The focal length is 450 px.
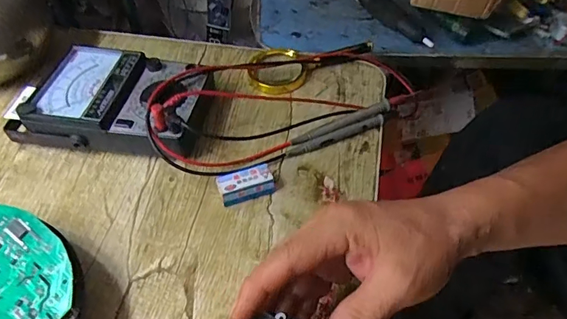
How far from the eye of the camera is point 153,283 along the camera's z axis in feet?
1.21

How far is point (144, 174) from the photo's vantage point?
439 mm

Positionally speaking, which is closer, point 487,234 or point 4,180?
point 487,234

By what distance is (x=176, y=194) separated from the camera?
0.42 m

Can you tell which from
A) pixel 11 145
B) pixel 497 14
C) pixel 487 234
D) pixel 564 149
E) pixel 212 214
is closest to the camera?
pixel 487 234

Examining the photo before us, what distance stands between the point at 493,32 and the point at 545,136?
0.21 meters

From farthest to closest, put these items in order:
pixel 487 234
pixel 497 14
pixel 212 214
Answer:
pixel 497 14 → pixel 212 214 → pixel 487 234

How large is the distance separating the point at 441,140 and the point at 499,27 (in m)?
0.21

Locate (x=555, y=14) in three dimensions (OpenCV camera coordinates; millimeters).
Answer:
(365, -195, 607)

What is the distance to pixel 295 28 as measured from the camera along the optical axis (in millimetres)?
595

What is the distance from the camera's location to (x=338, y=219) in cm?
27.8

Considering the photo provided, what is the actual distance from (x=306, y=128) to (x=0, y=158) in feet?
1.02

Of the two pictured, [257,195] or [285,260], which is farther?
[257,195]

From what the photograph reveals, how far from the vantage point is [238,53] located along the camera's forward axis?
0.56 metres

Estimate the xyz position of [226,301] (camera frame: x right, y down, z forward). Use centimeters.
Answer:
(-4.5, 11.2, 35.7)

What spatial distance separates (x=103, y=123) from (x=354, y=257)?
278mm

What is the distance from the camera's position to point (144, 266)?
1.242 feet

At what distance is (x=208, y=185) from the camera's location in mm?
430

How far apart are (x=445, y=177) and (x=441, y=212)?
49.8 centimetres

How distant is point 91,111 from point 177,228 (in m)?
0.14

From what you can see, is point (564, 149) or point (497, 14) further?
point (497, 14)

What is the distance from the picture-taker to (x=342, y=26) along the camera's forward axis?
0.61 meters

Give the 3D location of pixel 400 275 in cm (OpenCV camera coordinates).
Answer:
(6.7, 6.7, 26.1)
